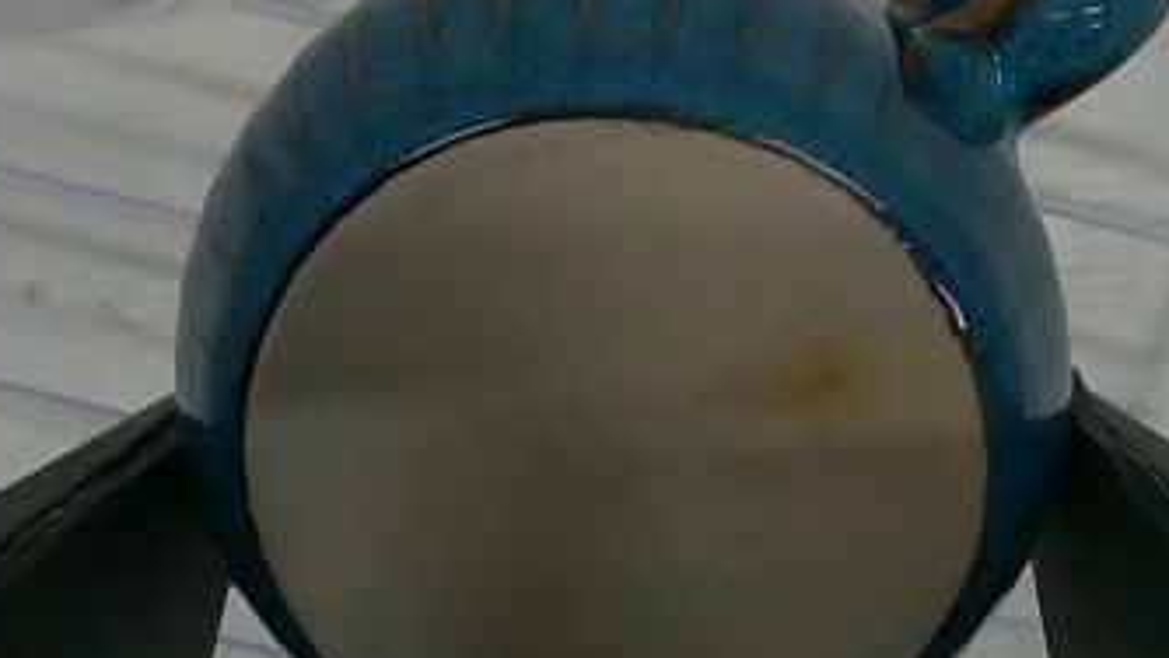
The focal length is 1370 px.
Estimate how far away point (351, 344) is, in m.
0.104
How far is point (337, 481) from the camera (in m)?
0.108
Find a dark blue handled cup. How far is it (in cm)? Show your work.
Pixel: (610, 432)
Endpoints: (182, 414), (1066, 318)
Apparent size = sqrt((1066 - 182)^2 + (414 - 318)^2) = 889 px
Actual size: about 7.3 cm
Distance = focal length * actual size / apparent size = 1370 * 7.3 / 889 = 11.2 cm
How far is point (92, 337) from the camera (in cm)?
20.0
